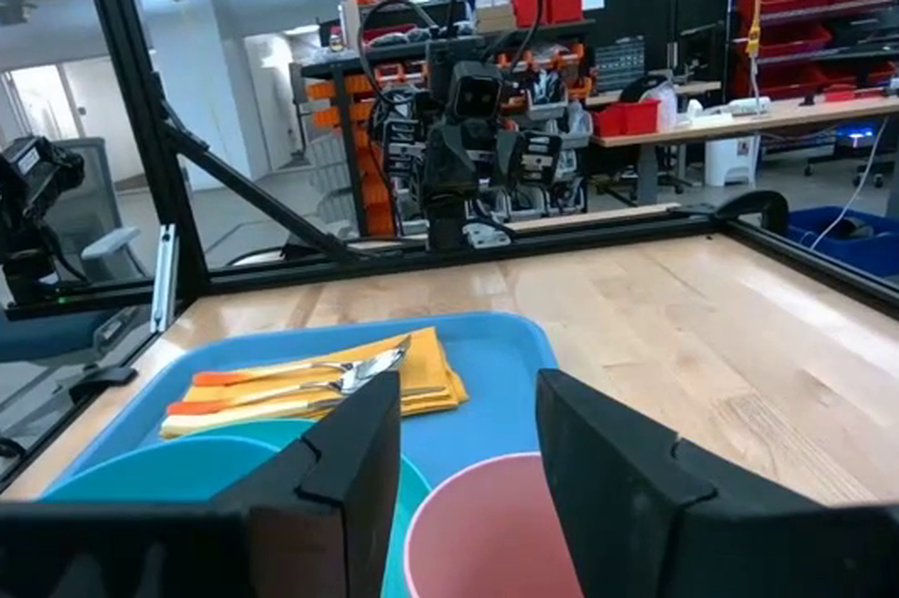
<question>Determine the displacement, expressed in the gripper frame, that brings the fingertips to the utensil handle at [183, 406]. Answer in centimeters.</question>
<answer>19.4 centimeters left / 18.0 centimeters down / 27.9 centimeters forward</answer>
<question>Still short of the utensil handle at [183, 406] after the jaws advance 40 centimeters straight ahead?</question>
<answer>no</answer>
